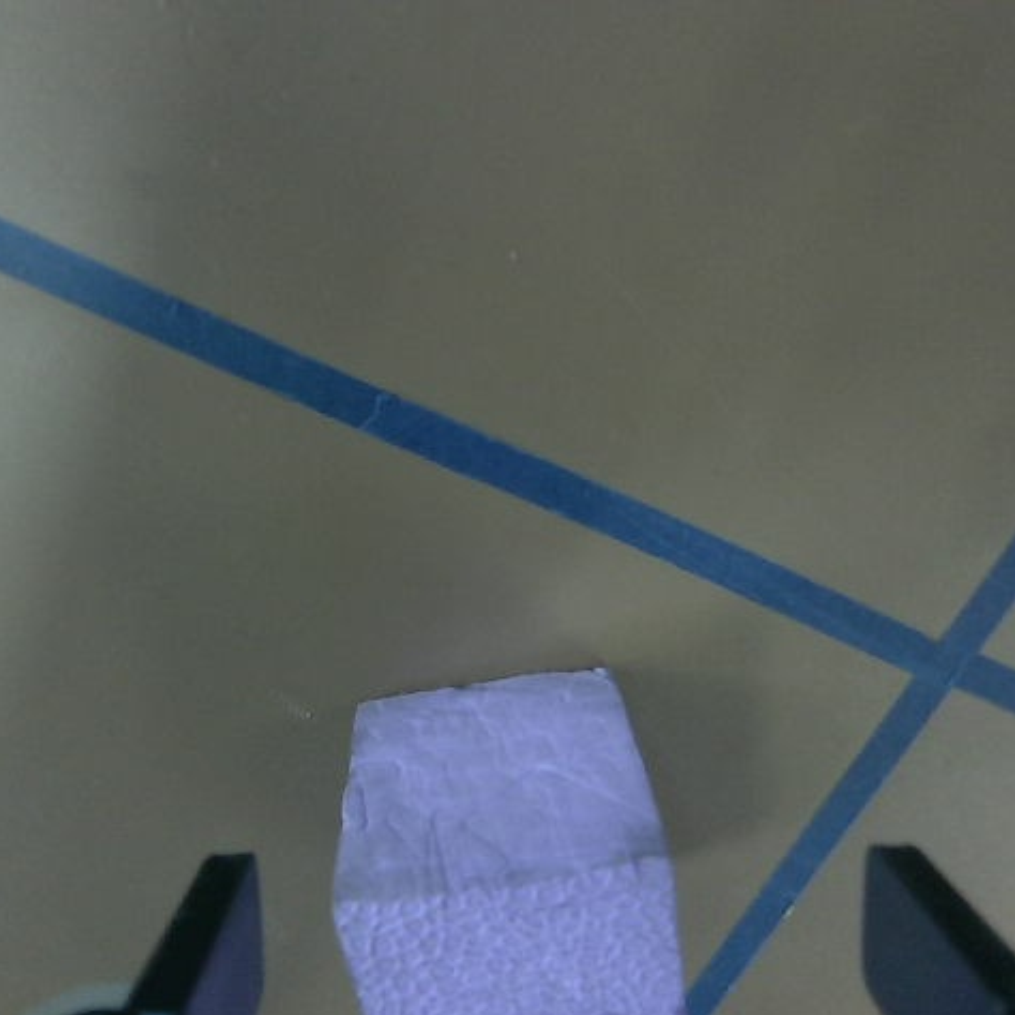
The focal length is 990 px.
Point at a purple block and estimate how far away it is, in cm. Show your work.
Location: (506, 857)
Edges: (335, 872), (666, 845)
Size in the image = √((666 - 335)² + (872 - 845)²) = 332 px
Physical size ≈ 5.9 cm
Distance from the camera = focal length · physical size / size in the image = 990 · 5.9 / 332 = 17.6 cm
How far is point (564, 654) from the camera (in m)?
0.23
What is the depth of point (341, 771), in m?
0.23
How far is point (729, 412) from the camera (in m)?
0.21
